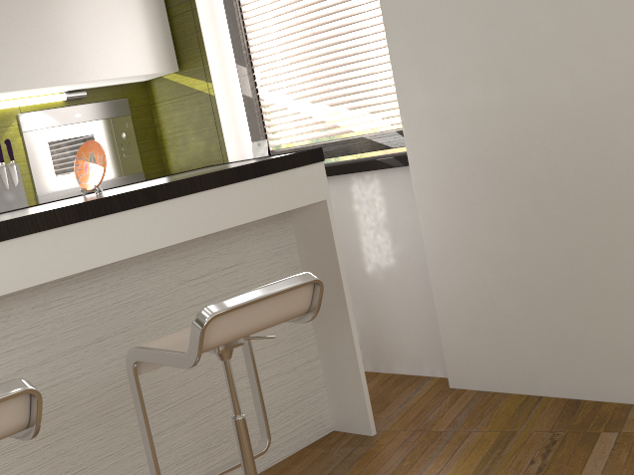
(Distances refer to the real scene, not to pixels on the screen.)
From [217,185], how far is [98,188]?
1.64ft

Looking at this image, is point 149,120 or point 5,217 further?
point 149,120

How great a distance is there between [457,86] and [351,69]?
33.5 inches

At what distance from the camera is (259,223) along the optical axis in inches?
131

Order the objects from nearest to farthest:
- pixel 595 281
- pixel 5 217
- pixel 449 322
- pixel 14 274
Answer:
pixel 14 274, pixel 5 217, pixel 595 281, pixel 449 322

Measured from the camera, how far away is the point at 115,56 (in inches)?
174

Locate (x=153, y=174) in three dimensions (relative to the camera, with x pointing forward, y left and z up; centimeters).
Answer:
(495, 92, 35)

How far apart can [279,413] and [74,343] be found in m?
0.93

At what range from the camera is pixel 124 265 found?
2.90 meters

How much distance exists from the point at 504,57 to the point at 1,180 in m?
2.38

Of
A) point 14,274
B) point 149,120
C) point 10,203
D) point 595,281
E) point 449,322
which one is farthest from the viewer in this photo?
point 149,120

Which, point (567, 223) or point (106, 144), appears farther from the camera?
point (106, 144)

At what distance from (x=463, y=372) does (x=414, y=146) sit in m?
0.98

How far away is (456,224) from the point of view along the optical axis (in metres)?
3.60

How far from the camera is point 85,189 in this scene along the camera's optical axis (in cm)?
316

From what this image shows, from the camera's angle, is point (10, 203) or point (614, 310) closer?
point (614, 310)

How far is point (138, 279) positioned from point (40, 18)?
1.81 meters

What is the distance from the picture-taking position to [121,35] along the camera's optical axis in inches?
175

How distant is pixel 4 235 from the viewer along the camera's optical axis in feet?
7.82

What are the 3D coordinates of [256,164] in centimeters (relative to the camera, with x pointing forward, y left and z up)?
(306, 21, 25)

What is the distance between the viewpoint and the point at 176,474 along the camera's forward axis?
301 cm

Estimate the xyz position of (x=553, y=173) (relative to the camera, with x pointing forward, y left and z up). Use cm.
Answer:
(325, -87, 23)

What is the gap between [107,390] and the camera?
2828mm
